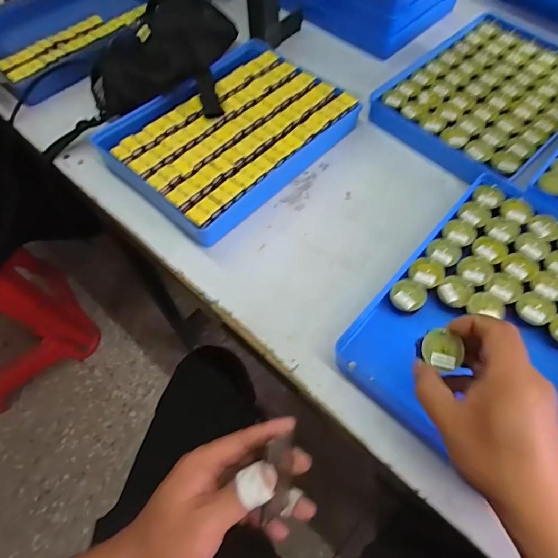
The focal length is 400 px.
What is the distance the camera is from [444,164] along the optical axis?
54.5 cm

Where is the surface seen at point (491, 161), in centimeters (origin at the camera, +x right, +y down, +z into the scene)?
(27.8, -15.4, 52.4)

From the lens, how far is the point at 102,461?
3.526 ft

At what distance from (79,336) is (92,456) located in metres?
0.333

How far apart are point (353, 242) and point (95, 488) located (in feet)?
3.276

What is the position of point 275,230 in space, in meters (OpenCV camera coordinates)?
(-0.005, -0.062, 0.511)

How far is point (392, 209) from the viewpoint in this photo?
528 millimetres

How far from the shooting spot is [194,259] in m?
0.480

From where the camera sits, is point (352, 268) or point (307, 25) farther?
point (307, 25)

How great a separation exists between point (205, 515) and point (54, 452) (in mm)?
1044

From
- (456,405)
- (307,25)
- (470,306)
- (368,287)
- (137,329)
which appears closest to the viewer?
(456,405)

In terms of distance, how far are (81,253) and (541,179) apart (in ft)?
4.041

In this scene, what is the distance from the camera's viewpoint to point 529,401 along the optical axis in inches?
10.26

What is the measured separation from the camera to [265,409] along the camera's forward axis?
114.7 cm

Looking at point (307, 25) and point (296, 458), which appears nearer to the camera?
point (296, 458)

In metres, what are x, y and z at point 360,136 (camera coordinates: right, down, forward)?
(0.118, -0.206, 0.577)

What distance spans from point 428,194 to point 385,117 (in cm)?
13.5

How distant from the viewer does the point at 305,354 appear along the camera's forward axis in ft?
1.394

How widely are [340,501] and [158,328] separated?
0.736m

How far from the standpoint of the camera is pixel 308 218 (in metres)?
0.520

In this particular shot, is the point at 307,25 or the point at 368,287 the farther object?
the point at 307,25

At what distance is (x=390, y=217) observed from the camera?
1.712 feet

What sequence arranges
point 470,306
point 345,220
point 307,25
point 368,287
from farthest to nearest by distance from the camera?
point 307,25, point 345,220, point 368,287, point 470,306
